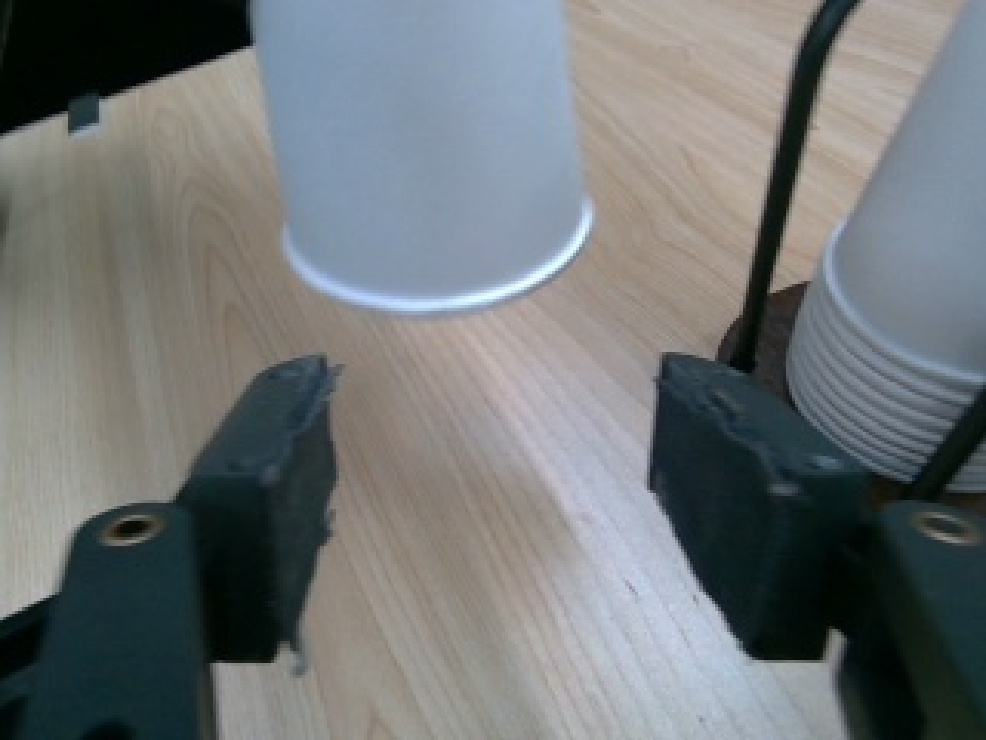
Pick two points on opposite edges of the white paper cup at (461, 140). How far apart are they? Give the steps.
Physical span ≈ 6.1 cm
Endpoints: (279, 167), (572, 124)
Span in pixels = sqrt((572 - 279)^2 + (167 - 124)^2) = 296 px
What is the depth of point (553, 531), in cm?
20.6
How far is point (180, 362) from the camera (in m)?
0.281
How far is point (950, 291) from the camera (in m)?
0.145
